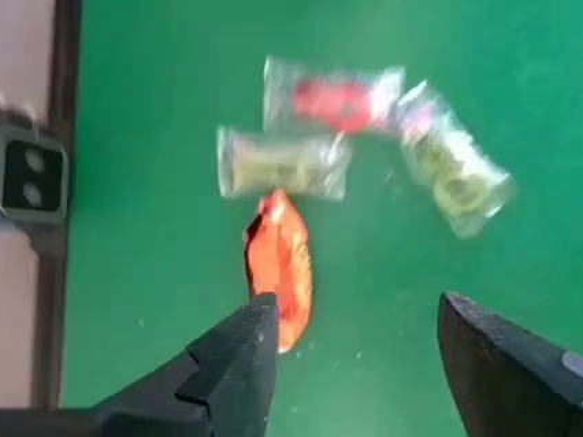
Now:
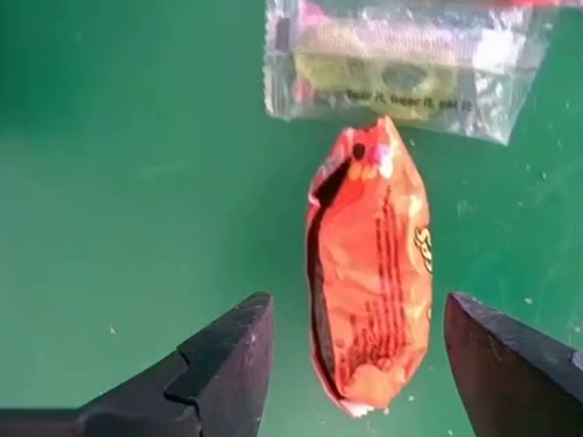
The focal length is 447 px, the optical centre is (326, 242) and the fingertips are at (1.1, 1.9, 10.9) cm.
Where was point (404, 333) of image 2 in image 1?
[296, 301]
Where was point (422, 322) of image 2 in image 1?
[304, 294]
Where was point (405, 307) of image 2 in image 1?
[294, 287]
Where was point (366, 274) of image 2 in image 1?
[273, 272]
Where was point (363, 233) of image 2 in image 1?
[269, 251]
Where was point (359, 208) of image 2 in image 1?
[266, 238]
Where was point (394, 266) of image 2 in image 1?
[287, 266]
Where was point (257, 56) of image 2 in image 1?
[214, 168]
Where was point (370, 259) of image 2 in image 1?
[274, 264]
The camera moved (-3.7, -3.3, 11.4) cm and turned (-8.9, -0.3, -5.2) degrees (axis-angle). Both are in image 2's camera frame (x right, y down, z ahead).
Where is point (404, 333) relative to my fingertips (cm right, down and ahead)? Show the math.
Same point in image 1: (296, 301)
Lens distortion: small
Without the rotation = (296, 301) rotated by (8.9, 0.3, 5.2) degrees = (297, 228)
Parallax in x = 297 − 404 = -107 px
Pixels from centre = 297 − 326 = -29 px
Depth = (focal length × move right − pixels from centre × move ahead) ÷ parallax = (447 × (-3.7) − (-29) × 11.4) ÷ (-107) = (-1653.9 − (-330.6)) ÷ (-107) = -1323.3 ÷ (-107) = 12.4 cm
Right of the camera = (x − centre x) × depth ÷ focal length = (404 − 326) × 12.4 ÷ 447 = 2.2 cm
Down from the camera = (y − centre y) × depth ÷ focal length = (333 − 242) × 12.4 ÷ 447 = 2.5 cm
Offset = (right, down, depth) − fingertips = (2.2, 2.5, 12.4) − (1.1, 1.9, 10.9) = (1.1, 0.6, 1.5) cm
Between the fingers? maybe
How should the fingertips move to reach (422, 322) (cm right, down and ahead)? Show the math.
Same point in image 1: (304, 294)
Lens distortion: small
Without the rotation = (304, 294) rotated by (8.9, 0.3, 5.2) degrees = (305, 222)
Parallax in x = 305 − 422 = -117 px
Pixels from centre = 305 − 326 = -21 px
Depth = (focal length × move right − pixels from centre × move ahead) ÷ parallax = (447 × (-3.7) − (-21) × 11.4) ÷ (-117) = (-1653.9 − (-239.4)) ÷ (-117) = -1414.5 ÷ (-117) = 12.1 cm
Right of the camera = (x − centre x) × depth ÷ focal length = (422 − 326) × 12.1 ÷ 447 = 2.6 cm
Down from the camera = (y − centre y) × depth ÷ focal length = (322 − 242) × 12.1 ÷ 447 = 2.2 cm
Offset = (right, down, depth) − fingertips = (2.6, 2.2, 12.1) − (1.1, 1.9, 10.9) = (1.5, 0.3, 1.2) cm
Between the fingers? maybe
